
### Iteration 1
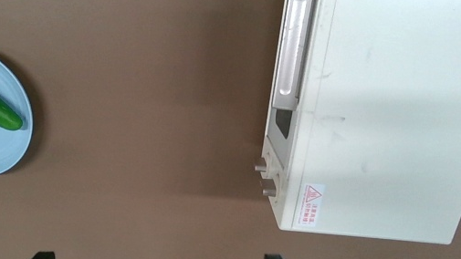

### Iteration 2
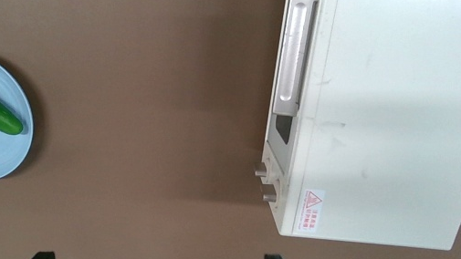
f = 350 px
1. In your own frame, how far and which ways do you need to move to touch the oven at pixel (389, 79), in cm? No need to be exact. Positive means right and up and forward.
[+21, +8, +21]
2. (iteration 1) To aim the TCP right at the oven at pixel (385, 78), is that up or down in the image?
up
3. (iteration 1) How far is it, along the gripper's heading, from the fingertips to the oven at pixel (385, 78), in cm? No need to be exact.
21
